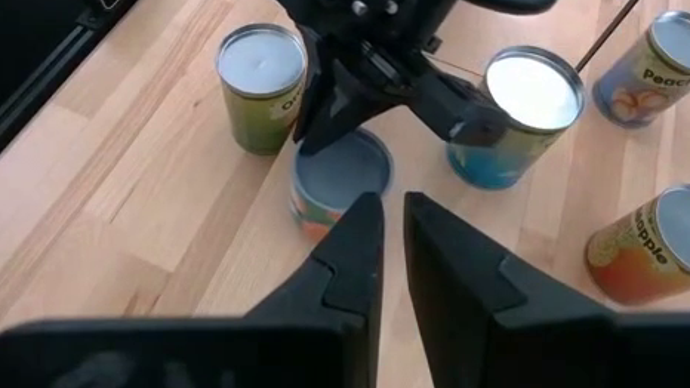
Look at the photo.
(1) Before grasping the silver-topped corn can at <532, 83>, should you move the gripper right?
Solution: yes
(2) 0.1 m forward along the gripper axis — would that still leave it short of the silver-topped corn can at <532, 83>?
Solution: yes
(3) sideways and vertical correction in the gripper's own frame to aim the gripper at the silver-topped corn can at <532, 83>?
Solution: right 0.112 m, then down 0.026 m
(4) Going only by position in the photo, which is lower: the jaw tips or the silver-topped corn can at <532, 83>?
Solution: the jaw tips
